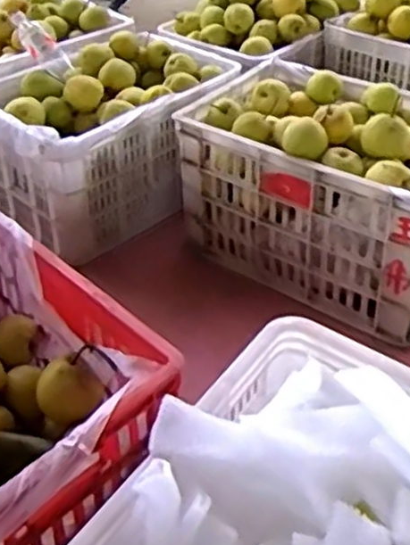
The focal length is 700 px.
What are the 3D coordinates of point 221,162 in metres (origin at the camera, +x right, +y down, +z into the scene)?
(0.029, -0.204, 1.271)

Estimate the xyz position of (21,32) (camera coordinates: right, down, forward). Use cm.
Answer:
(-39.4, -51.4, 141.9)

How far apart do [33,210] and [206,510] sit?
2.829 ft

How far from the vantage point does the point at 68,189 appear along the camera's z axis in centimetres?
130.1

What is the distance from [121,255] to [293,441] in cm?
78.8

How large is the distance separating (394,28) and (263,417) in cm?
115.8

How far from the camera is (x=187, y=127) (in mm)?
1272

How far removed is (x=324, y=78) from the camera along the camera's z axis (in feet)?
4.435

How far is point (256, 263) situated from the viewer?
1349mm

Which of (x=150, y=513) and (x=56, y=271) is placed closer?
(x=150, y=513)

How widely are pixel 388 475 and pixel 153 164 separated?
0.852m

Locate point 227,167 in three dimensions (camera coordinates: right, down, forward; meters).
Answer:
(0.041, -0.194, 1.265)

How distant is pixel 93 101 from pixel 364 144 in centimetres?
57.1

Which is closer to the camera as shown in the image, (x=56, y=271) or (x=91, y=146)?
(x=56, y=271)

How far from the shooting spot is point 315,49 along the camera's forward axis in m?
1.659

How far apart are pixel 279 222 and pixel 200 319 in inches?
8.64

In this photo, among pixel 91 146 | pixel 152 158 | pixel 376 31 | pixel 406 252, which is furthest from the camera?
pixel 376 31

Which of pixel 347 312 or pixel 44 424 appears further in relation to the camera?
pixel 347 312

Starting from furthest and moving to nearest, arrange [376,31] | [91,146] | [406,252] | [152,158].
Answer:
[376,31], [152,158], [91,146], [406,252]

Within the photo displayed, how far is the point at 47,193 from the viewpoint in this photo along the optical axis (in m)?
1.345

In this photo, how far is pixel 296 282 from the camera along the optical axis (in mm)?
1307

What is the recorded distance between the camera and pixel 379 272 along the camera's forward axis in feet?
3.878

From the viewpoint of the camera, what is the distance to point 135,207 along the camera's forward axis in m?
1.456
